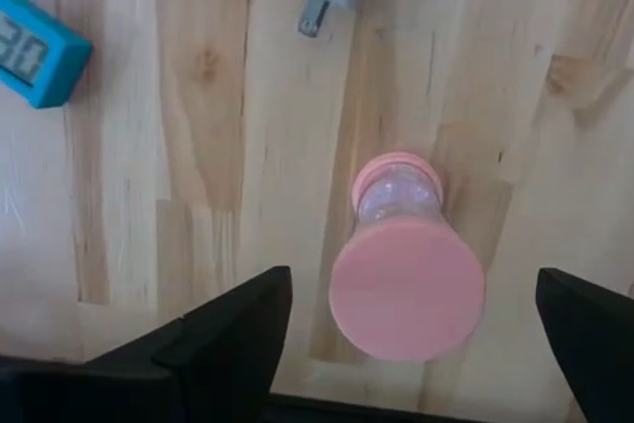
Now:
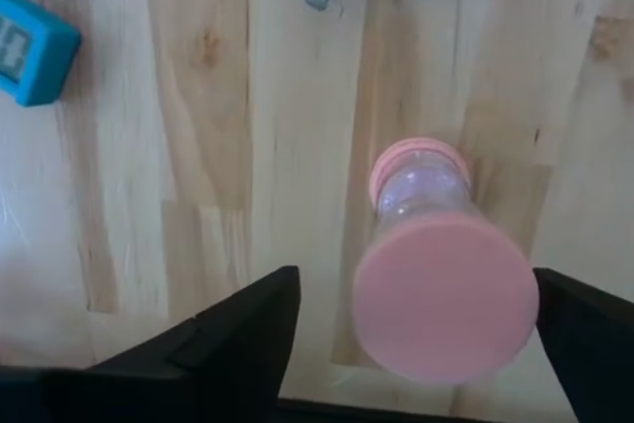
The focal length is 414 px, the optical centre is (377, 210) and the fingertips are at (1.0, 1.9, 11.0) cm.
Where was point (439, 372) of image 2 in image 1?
[401, 348]
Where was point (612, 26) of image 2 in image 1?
[566, 64]
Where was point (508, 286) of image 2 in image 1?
[461, 281]
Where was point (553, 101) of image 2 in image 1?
[515, 126]
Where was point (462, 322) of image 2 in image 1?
[417, 310]
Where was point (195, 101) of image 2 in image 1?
[194, 110]
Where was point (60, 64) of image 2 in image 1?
[72, 72]
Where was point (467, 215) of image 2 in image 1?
[434, 222]
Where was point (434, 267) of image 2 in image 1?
[396, 262]
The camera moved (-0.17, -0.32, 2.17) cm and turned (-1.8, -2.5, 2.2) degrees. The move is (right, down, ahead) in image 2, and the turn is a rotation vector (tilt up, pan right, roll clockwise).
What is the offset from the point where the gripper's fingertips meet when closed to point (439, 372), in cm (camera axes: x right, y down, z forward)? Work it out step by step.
Match in image 1: (401, 348)
Lens distortion: small
Corrected for the turn = (401, 348) rotated by (1.8, 2.5, -2.2) degrees = (424, 333)
Shift in y = 333 − 372 = -39 px
Pixels from centre = 333 − 210 = 123 px
Depth = (focal length × move down − pixels from centre × move ahead) ÷ shift = (414 × (-0.32) − 123 × 2.17) ÷ (-39) = (-132.48 − 266.91) ÷ (-39) = -399.39 ÷ (-39) = 10.2 cm
Right of the camera = (x − centre x) × depth ÷ focal length = (439 − 377) × 10.2 ÷ 414 = 1.5 cm
Down from the camera = (y − centre y) × depth ÷ focal length = (372 − 210) × 10.2 ÷ 414 = 4.0 cm
Offset = (right, down, depth) − fingertips = (1.5, 4.0, 10.2) − (1.0, 1.9, 11.0) = (0.5, 2.1, -0.8) cm
Is that point where the fingertips would close? maybe
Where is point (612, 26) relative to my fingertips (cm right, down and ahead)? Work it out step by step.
Match in image 1: (566, 64)
Lens distortion: small
Corrected for the turn = (566, 64) rotated by (1.8, 2.5, -2.2) degrees = (585, 38)
Shift in x = 585 − 612 = -27 px
Pixels from centre = 585 − 377 = 208 px
Depth = (focal length × move right − pixels from centre × move ahead) ÷ shift = (414 × (-0.17) − 208 × 2.17) ÷ (-27) = (-70.38 − 451.36) ÷ (-27) = -521.74 ÷ (-27) = 19.3 cm
Right of the camera ≈ 11.1 cm
Down from the camera ≈ -8.7 cm
Offset = (right, down, depth) − fingertips = (11.1, -8.7, 19.3) − (1.0, 1.9, 11.0) = (10.1, -10.6, 8.3) cm
Is that point where the fingertips would close? no
